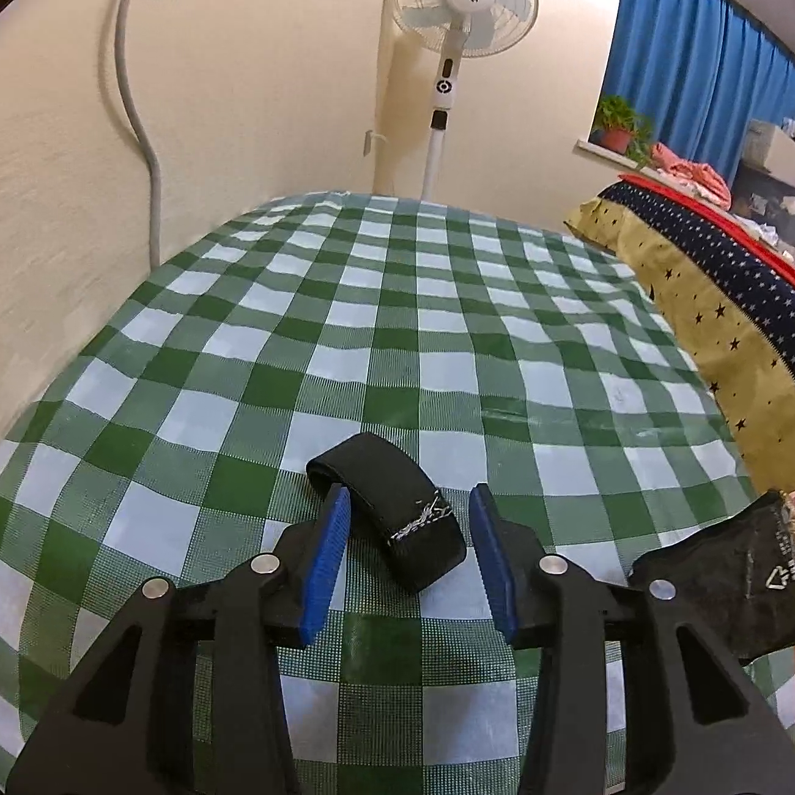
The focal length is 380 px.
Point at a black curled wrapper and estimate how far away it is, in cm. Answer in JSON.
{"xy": [395, 510], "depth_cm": 12.0}
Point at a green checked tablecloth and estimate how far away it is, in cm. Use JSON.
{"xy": [411, 318], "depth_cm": 24.6}
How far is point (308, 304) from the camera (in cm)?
24.0
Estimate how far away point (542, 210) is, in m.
1.303
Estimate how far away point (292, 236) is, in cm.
31.4
